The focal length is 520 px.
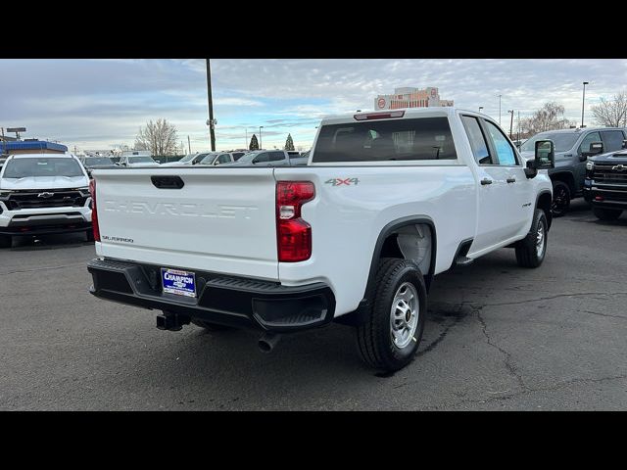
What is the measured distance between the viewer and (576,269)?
703 cm

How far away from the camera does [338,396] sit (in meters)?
3.54

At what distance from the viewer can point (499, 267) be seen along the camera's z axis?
7285 mm

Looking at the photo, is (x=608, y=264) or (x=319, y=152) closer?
(x=319, y=152)

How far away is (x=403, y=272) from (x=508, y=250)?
551cm

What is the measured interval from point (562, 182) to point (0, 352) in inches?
452

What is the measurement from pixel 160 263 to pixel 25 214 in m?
7.26

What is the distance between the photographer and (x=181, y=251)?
3.46m

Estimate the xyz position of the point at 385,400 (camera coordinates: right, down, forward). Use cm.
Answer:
(48, 110, 344)

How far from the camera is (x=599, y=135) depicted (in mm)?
12906

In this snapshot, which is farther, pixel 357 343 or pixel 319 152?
pixel 319 152

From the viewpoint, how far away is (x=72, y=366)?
4.17 meters

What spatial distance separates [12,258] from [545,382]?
343 inches

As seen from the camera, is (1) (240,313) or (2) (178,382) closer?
(1) (240,313)

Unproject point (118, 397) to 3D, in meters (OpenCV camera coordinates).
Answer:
(-1.36, 1.13, 3.61)

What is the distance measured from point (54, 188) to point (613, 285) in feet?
30.3

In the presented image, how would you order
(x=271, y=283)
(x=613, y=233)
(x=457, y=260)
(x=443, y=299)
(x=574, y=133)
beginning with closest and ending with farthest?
(x=271, y=283), (x=457, y=260), (x=443, y=299), (x=613, y=233), (x=574, y=133)

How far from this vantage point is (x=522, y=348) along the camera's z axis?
14.1 feet

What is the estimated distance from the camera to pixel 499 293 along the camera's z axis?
600 cm

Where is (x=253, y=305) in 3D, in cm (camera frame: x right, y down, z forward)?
(-35, 42, 305)

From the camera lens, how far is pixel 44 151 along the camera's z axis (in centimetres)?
5225

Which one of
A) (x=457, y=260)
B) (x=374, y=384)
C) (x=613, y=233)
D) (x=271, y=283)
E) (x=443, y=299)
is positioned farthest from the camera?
(x=613, y=233)

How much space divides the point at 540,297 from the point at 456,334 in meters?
1.67
